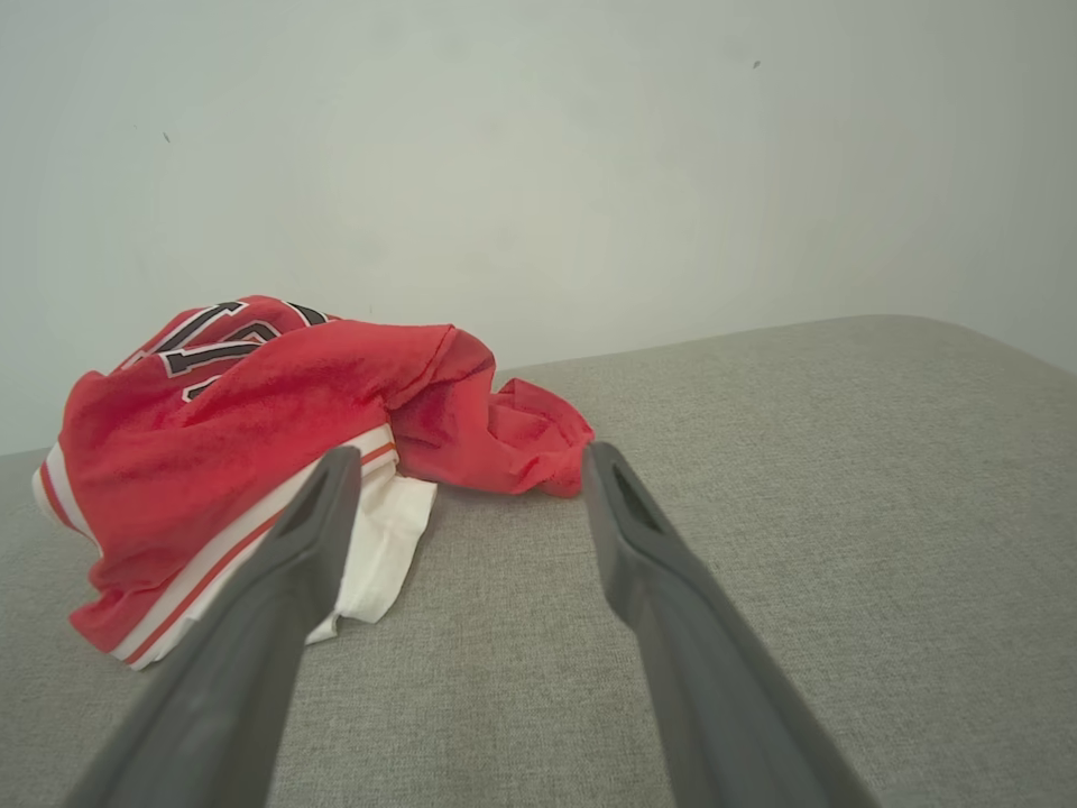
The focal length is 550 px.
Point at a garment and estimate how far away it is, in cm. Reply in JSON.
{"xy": [263, 383], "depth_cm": 24.6}
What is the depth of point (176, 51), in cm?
50.6
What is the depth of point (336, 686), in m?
0.217
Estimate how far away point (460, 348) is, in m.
0.299
